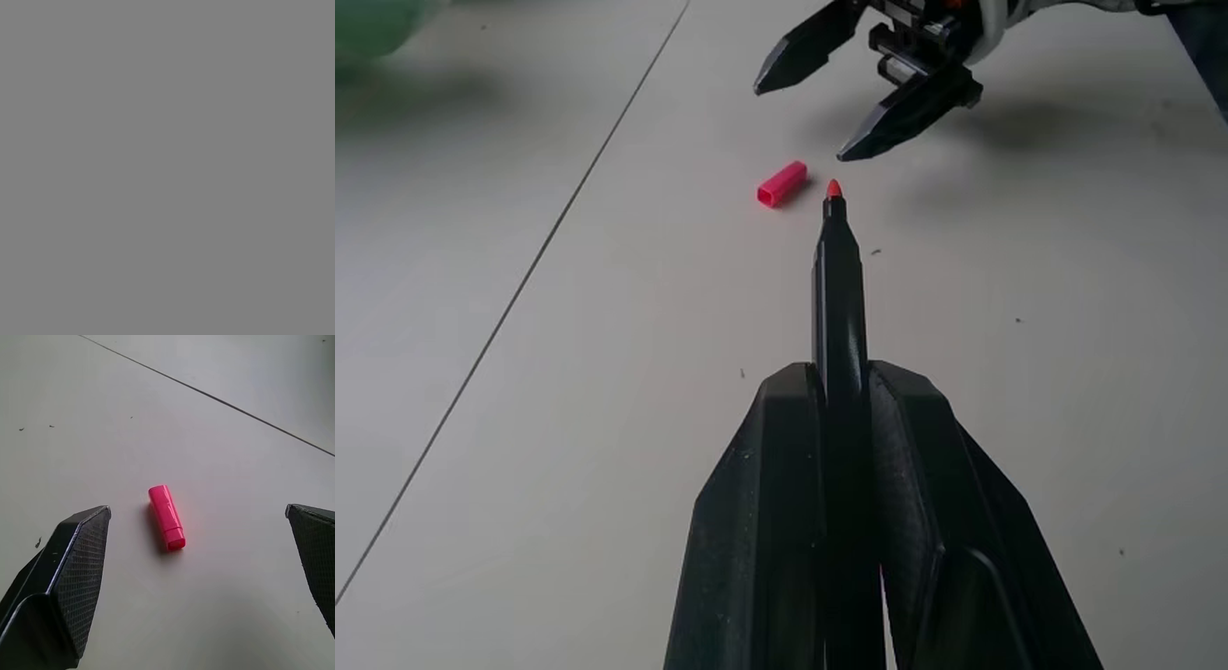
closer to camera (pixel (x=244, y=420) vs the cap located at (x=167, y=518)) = cap located at (x=167, y=518)
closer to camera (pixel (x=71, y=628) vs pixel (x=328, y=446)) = pixel (x=71, y=628)
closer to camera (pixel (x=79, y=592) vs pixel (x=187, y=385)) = pixel (x=79, y=592)
